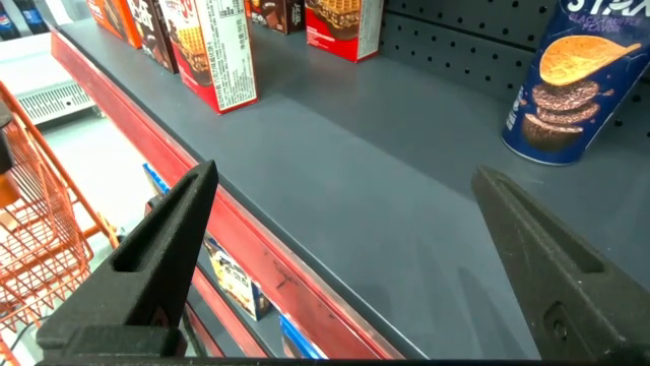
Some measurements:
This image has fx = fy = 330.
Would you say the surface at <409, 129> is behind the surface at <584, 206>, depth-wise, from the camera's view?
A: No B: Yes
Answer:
B
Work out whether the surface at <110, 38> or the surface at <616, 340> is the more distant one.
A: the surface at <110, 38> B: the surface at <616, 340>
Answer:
A
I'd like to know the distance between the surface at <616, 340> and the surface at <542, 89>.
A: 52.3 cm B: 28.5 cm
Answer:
B
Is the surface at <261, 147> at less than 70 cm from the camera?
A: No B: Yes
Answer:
B
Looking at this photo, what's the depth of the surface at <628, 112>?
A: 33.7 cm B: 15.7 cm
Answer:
A
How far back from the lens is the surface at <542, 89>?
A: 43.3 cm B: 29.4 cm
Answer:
B
